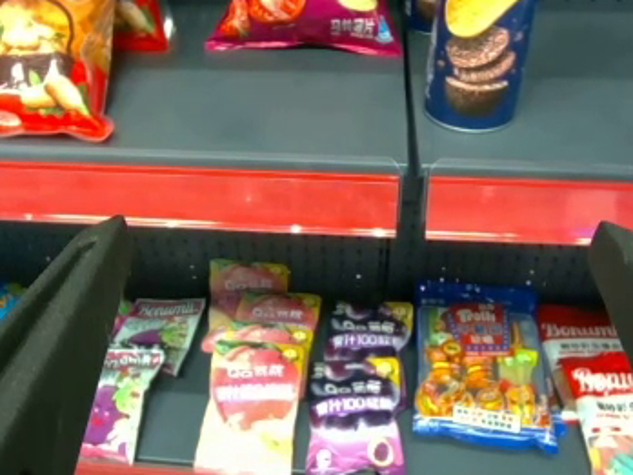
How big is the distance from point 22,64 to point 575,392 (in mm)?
653

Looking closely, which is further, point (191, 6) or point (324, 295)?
point (324, 295)

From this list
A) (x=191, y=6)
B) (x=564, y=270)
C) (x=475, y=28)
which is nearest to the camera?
(x=475, y=28)

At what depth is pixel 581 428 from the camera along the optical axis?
0.688m

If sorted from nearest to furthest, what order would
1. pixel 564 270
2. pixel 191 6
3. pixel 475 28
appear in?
pixel 475 28
pixel 191 6
pixel 564 270

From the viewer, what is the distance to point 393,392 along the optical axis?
28.07 inches

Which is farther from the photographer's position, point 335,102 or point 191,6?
point 191,6

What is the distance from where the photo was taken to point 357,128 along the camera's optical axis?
42.9 centimetres

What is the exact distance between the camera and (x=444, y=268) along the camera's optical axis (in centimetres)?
82.8

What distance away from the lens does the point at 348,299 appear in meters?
0.852

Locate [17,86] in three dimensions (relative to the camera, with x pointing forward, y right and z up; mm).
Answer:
(419, -206, 104)

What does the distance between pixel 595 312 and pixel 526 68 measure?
0.432m

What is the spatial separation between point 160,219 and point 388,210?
0.152 metres

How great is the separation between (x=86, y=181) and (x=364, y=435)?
0.429 m

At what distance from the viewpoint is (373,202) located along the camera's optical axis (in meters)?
0.391

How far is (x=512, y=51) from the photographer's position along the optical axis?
39.4 centimetres

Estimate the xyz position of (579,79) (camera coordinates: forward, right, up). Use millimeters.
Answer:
(491, 214, 128)

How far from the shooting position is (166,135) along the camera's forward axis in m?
0.422

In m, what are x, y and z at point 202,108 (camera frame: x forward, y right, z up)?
(0.457, -0.085, 0.097)

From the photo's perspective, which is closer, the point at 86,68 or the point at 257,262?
the point at 86,68

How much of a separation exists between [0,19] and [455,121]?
0.327 m

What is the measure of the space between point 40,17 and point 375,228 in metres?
0.277

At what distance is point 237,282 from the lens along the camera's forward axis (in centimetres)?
84.0
